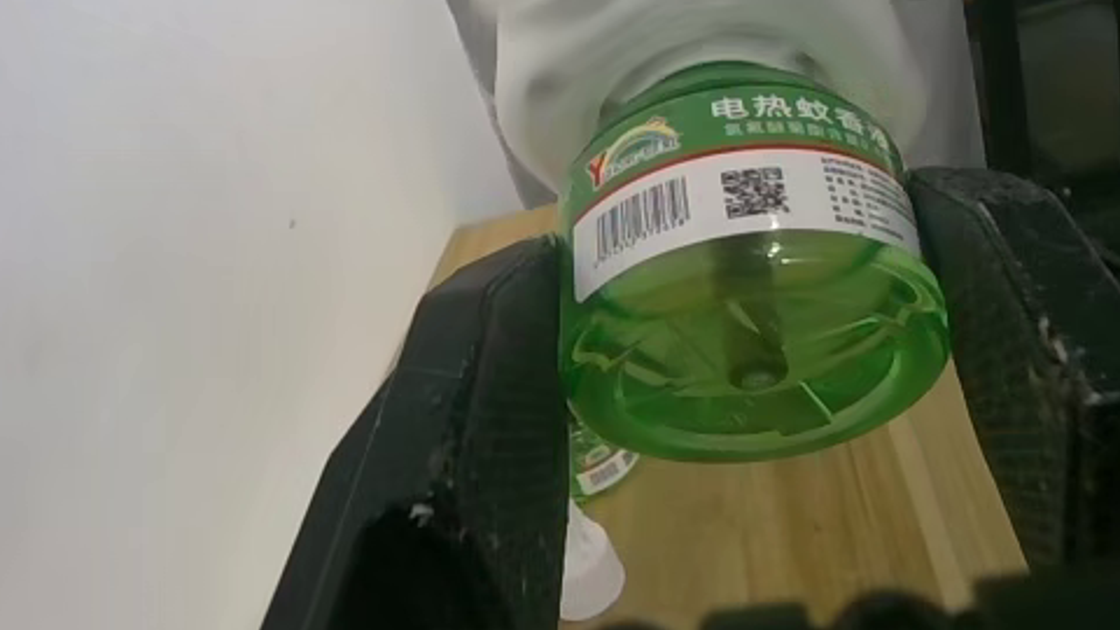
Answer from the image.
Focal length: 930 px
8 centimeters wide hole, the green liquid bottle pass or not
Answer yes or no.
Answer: Yes.
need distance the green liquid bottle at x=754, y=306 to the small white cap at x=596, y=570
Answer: 25.0 centimeters.
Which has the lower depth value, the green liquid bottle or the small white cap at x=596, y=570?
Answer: The green liquid bottle.
